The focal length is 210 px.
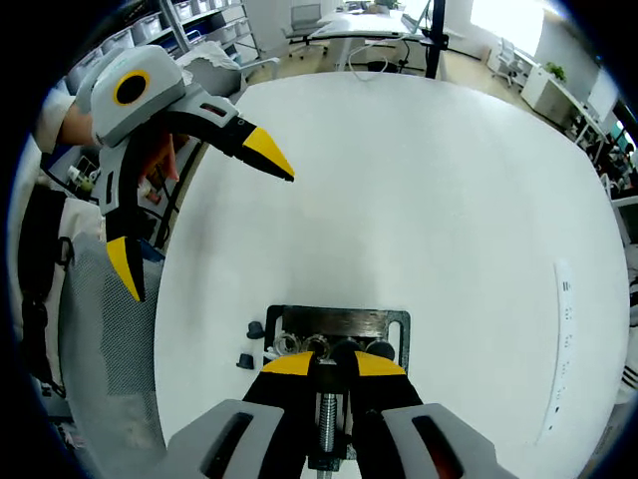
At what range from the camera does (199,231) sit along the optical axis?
252mm

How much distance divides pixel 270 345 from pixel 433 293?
17.0 cm

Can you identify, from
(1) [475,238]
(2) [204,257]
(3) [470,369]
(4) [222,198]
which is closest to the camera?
(3) [470,369]

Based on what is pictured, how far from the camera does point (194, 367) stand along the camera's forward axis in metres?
0.190

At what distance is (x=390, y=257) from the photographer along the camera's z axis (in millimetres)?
211

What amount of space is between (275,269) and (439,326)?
7.08 inches

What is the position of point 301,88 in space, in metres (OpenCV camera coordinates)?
(-0.058, -0.354, 0.351)

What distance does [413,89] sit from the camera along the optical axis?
0.319 metres

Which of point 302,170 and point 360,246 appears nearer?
point 360,246

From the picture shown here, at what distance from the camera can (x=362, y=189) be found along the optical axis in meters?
0.242

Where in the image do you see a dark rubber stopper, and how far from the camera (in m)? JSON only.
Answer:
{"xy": [341, 351], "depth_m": 0.116}

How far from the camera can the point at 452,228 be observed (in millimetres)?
213

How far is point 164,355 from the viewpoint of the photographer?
0.197 metres

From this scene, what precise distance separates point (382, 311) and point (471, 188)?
0.213 metres

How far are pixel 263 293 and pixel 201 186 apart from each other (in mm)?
212

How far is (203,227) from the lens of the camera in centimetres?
25.3

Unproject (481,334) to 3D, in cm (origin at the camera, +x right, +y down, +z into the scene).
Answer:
(16.4, 8.8, 17.0)

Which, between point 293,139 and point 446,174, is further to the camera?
point 293,139
